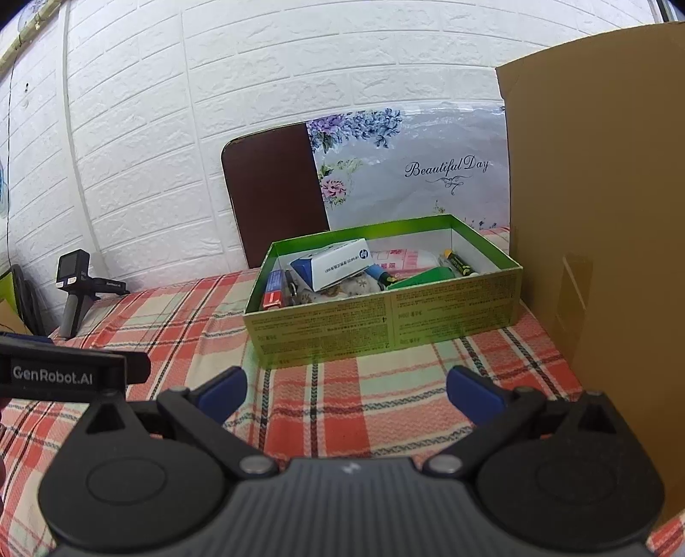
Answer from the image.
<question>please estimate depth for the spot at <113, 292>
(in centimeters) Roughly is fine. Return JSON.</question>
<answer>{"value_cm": 55}</answer>
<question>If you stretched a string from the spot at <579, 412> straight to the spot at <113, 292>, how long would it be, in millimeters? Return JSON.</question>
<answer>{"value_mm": 747}</answer>
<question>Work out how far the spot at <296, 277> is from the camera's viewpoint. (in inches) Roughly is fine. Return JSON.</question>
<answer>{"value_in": 15}</answer>
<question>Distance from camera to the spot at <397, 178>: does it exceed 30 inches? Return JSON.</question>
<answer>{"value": false}</answer>
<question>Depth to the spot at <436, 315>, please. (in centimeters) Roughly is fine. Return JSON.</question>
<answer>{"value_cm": 29}</answer>
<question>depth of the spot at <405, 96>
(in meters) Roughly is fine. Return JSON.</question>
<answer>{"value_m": 0.49}</answer>
